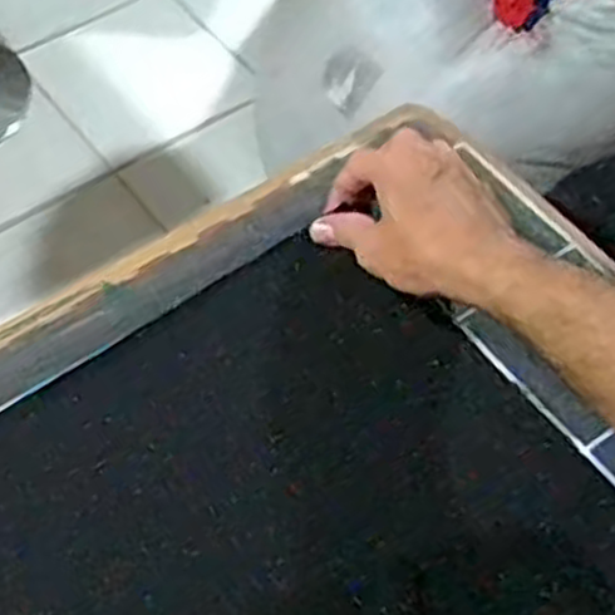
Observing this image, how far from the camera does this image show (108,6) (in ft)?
6.991

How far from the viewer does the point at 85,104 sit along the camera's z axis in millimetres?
2081

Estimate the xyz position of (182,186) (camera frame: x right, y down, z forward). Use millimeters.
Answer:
(-251, -239, 1838)

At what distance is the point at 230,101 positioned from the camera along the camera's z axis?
6.368ft

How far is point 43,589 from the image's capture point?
1.655 ft

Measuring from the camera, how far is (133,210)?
179.4 cm

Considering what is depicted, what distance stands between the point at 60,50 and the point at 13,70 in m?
0.212

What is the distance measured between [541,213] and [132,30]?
1690 millimetres

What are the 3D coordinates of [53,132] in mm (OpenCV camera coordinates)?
(-524, -360, 1873)

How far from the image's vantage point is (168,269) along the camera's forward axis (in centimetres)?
57.4

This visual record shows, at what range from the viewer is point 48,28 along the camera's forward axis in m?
2.093

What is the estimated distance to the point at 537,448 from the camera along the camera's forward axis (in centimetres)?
56.4

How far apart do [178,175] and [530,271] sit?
1425 mm

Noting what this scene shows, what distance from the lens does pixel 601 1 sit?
1300 mm

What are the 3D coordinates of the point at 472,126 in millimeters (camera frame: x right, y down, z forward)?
(221, -253, 1360)
